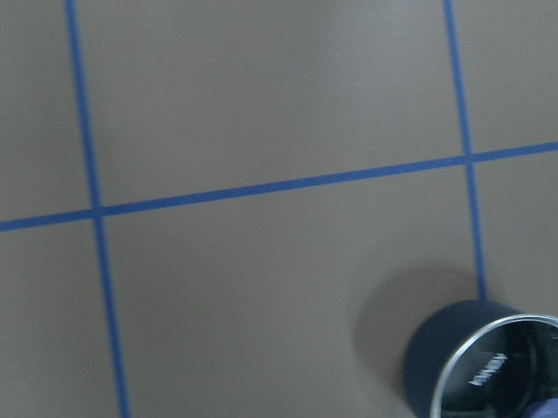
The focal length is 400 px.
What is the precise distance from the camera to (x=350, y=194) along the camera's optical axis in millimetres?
438

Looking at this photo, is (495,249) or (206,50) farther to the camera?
(495,249)

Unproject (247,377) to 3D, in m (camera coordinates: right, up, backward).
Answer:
(-0.034, -0.179, -0.433)

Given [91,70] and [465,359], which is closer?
[91,70]

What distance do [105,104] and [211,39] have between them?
127 millimetres

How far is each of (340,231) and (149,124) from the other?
0.229m

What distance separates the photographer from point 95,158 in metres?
0.412

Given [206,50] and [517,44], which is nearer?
[206,50]

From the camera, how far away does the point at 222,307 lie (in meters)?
0.429

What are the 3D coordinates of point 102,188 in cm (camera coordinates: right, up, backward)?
(-18.0, 2.3, -41.3)

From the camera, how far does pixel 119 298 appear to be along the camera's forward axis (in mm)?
418

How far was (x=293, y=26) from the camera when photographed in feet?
1.398

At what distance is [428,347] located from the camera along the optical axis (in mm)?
411

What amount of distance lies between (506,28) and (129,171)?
1.440 feet

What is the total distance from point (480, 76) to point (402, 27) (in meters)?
0.103

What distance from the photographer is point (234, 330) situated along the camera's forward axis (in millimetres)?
431

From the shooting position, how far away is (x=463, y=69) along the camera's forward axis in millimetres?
445

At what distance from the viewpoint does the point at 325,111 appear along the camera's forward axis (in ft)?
1.420

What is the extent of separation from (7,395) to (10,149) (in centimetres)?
25.2

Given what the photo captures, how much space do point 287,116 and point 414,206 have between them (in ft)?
0.561

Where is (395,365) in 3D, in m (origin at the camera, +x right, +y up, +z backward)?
(0.129, -0.172, -0.448)
